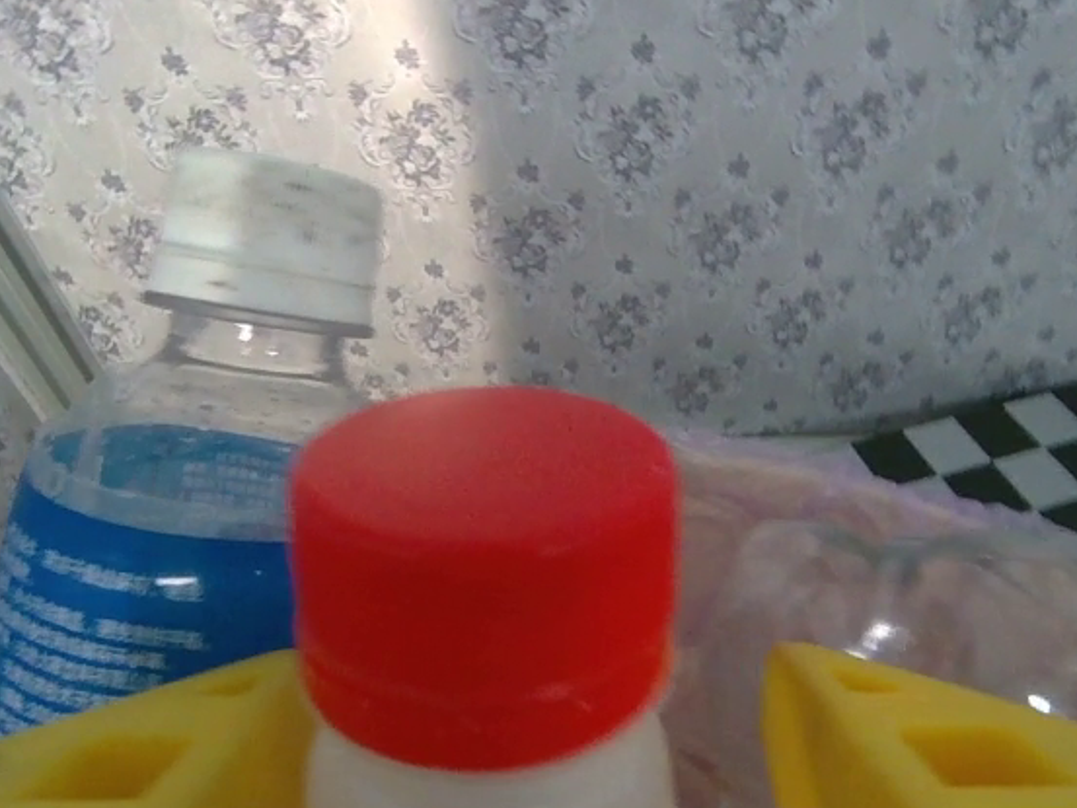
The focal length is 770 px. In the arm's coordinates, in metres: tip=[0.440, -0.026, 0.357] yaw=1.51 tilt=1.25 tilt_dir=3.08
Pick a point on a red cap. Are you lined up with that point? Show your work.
Red cap: at (485, 532)
Where the gripper would land, going straight down: (542, 689)
Gap right in the image ~ -0.005 m
Gap up in the image ~ -0.001 m
Image right, in the arm's axes = (cos(yaw), sin(yaw)) = (cos(1.51), sin(1.51)) = (0.061, 0.998)
Image up, in the arm's axes = (-sin(yaw), cos(yaw)) = (-0.998, 0.061)
Move = gap right * image right + gap up * image up = -0.005 * (0.061, 0.998) + (-0.001) * (-0.998, 0.061) = (0.001, -0.005) m
New position = tip + move = (0.440, -0.026) + (0.001, -0.005) = (0.441, -0.031) m
Distance to move = sqrt(0.001**2 + (-0.005)**2) = 0.005 m
Lined up (within 0.02 m)? 0.005 < 0.02, so yes
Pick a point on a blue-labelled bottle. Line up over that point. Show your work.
Blue-labelled bottle: at (143, 561)
Where the gripper would land, going straight down: (542, 689)
Gap right in the image ~ -0.050 m
Gap up in the image ~ 0.012 m
Image right, in the arm's axes = (cos(yaw), sin(yaw)) = (cos(1.51), sin(1.51)) = (0.061, 0.998)
Image up, in the arm's axes = (-sin(yaw), cos(yaw)) = (-0.998, 0.061)
Move = gap right * image right + gap up * image up = -0.050 * (0.061, 0.998) + 0.012 * (-0.998, 0.061) = (-0.015, -0.049) m
New position = tip + move = (0.440, -0.026) + (-0.015, -0.049) = (0.425, -0.075) m
Distance to move = sqrt((-0.015)**2 + (-0.049)**2) = 0.051 m
Lined up already (within 0.02 m)? 0.051 >= 0.02, so no
